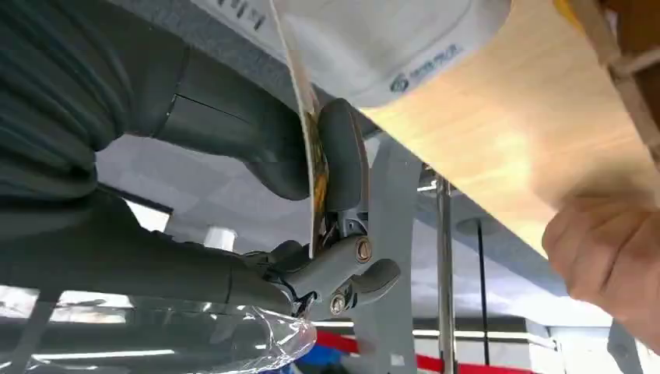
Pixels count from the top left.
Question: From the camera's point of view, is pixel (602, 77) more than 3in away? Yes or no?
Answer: Yes.

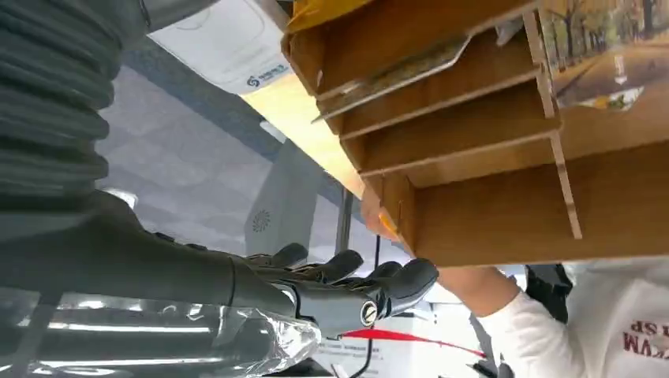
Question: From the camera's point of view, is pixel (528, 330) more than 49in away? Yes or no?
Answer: No.

